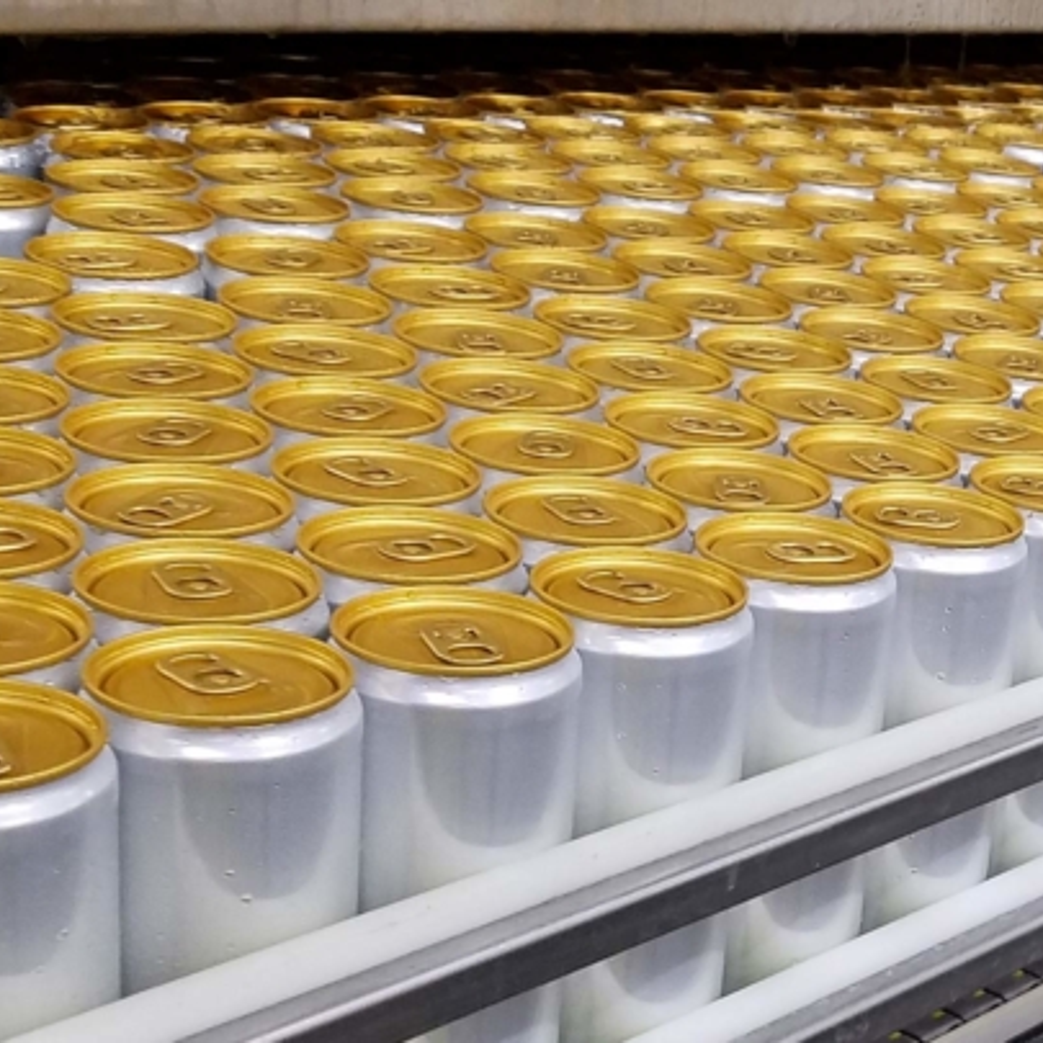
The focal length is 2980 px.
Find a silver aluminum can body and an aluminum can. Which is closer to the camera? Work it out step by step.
Silver aluminum can body: at (233, 838), depth ≈ 58.2 cm
Aluminum can: at (807, 701), depth ≈ 68.3 cm
Comparison: 58.2 < 68.3
Closer to the camera: silver aluminum can body
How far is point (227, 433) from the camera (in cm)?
72.9
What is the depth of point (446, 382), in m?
0.80
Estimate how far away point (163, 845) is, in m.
0.58
